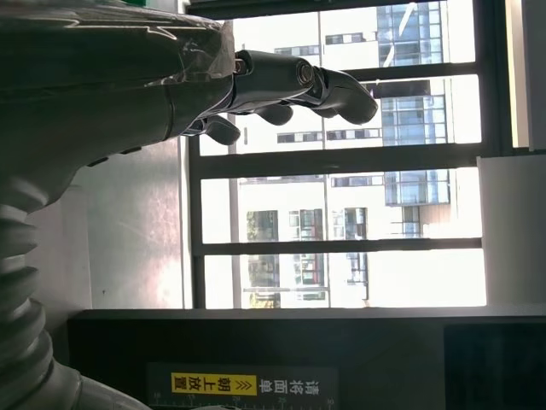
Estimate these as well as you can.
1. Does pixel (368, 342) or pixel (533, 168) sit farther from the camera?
pixel (533, 168)
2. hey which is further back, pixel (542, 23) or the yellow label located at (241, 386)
pixel (542, 23)
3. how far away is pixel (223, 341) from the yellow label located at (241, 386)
approx. 1.8 inches
